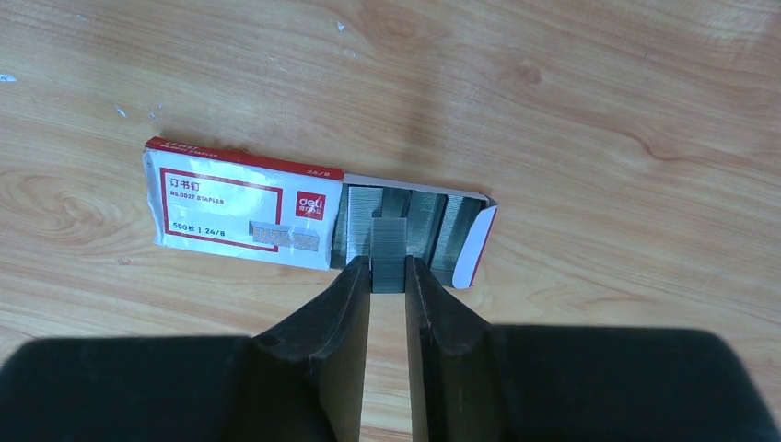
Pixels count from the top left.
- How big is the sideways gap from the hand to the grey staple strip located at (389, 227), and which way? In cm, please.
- right 0.7 centimetres
